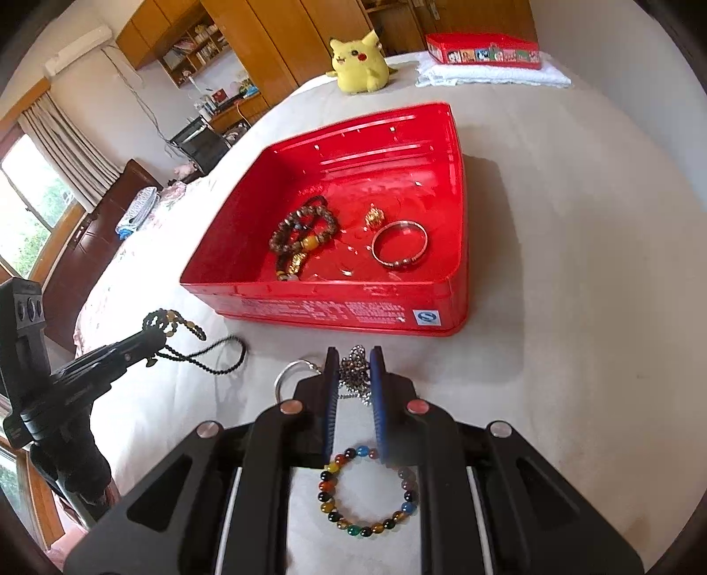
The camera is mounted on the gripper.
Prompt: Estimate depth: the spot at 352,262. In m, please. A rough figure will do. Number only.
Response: 0.24

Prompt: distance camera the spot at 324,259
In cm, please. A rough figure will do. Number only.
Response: 26

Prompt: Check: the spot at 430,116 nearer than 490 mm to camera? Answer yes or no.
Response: Yes

